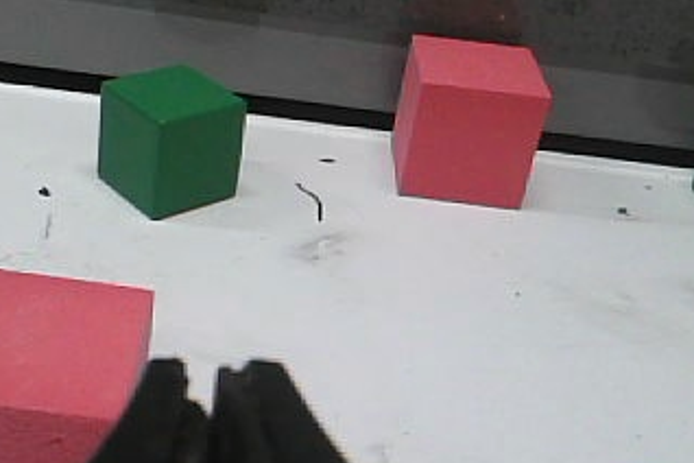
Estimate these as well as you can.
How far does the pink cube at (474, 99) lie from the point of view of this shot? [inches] Estimated at 19.2in.
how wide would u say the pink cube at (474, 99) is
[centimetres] About 6.6cm across.
